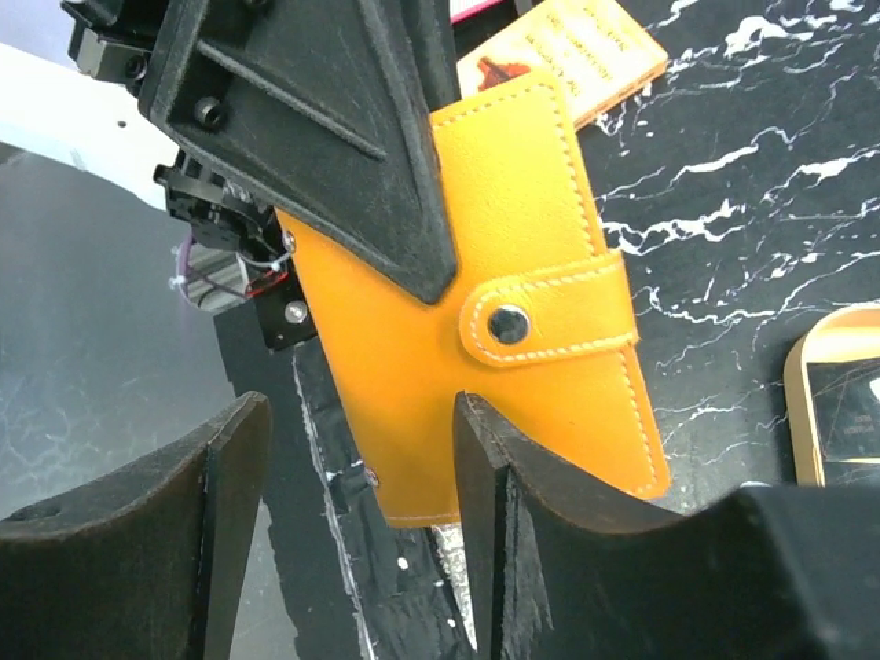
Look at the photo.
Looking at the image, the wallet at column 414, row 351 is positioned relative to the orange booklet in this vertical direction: down.
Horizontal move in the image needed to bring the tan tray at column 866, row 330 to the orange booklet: left.
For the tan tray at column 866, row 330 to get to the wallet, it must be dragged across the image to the left.
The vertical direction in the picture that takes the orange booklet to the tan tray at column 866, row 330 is down.
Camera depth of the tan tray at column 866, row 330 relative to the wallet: farther.
